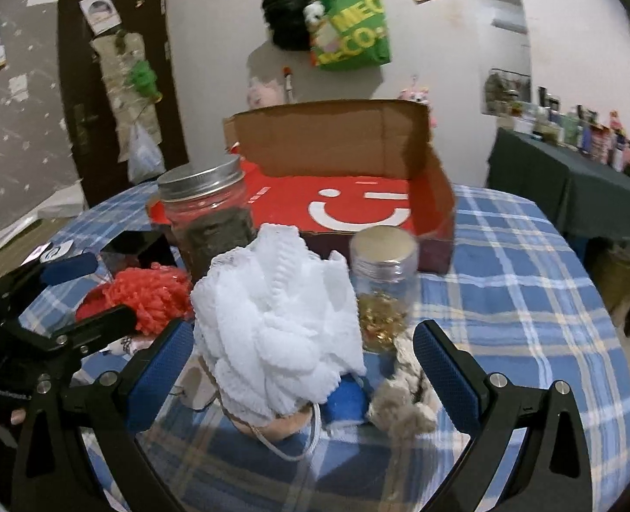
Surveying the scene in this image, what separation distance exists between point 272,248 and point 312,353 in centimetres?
5.0

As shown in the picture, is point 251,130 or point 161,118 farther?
point 161,118

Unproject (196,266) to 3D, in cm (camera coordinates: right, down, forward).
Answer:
(-7.6, 0.7, 16.2)

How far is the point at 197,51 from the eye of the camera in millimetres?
1143

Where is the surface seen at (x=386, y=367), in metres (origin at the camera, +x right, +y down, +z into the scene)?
(0.048, 0.075, 0.164)

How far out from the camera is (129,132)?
1046 mm

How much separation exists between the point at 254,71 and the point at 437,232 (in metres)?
1.426

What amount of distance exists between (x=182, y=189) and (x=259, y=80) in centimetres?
140.8

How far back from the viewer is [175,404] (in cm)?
14.4

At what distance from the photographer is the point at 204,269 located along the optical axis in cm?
16.3

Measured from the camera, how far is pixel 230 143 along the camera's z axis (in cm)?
46.4

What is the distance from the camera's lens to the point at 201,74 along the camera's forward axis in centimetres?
123.4

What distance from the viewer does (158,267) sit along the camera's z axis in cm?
17.0

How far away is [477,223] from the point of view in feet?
0.994

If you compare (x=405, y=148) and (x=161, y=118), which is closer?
(x=405, y=148)

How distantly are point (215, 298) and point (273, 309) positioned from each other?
0.027m

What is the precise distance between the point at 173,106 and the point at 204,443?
1.819 metres

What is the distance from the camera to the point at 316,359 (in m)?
0.113

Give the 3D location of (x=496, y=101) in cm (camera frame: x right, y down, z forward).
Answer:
(87.5, -71.2, 89.8)

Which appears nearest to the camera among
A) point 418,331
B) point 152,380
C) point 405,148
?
point 152,380

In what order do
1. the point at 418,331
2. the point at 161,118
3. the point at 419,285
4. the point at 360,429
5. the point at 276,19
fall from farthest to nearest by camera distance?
1. the point at 161,118
2. the point at 276,19
3. the point at 419,285
4. the point at 360,429
5. the point at 418,331

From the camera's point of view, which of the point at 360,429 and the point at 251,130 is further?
the point at 251,130

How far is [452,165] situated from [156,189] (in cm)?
127.1
